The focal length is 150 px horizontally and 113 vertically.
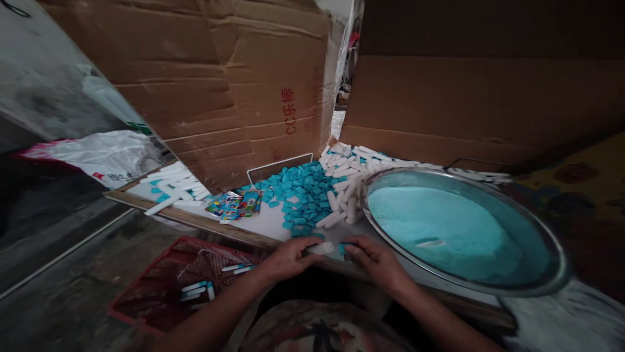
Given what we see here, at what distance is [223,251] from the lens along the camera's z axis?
0.772 metres

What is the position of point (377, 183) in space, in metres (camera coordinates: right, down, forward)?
(0.212, 0.026, 0.468)

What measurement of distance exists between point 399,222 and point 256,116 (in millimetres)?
486

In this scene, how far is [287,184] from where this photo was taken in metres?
0.493

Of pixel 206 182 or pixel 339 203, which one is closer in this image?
pixel 206 182

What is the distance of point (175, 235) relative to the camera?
3.432ft

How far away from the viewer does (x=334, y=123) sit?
0.895m

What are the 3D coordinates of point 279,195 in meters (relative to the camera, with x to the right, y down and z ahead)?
(-0.086, 0.075, 0.476)

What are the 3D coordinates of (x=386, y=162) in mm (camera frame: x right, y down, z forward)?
(303, -74, 586)

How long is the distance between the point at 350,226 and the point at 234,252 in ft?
2.139

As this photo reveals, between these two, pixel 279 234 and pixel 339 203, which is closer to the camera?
pixel 279 234

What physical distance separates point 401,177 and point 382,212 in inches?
7.23

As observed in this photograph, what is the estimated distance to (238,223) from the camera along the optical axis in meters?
0.408

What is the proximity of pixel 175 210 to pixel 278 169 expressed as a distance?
0.327 metres

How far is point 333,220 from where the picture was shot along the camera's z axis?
1.357 feet

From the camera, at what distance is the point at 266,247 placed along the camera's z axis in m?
0.365

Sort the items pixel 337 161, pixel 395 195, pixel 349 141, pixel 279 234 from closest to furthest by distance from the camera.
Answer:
pixel 279 234 → pixel 395 195 → pixel 337 161 → pixel 349 141

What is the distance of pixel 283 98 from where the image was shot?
0.340 m

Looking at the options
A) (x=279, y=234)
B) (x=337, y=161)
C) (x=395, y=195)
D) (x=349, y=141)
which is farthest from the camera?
(x=349, y=141)

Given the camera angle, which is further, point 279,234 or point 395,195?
point 395,195

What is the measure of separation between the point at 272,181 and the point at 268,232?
8.17 inches

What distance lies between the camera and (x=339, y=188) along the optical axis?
0.479m

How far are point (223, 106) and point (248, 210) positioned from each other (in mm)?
324
